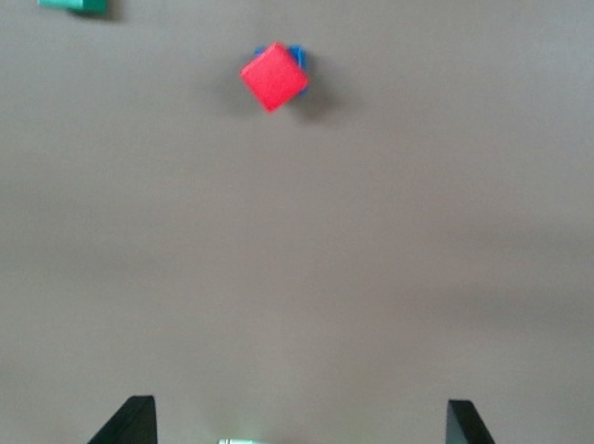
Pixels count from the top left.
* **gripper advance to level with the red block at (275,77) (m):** 0.341
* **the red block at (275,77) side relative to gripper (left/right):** left
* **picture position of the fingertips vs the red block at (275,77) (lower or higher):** lower
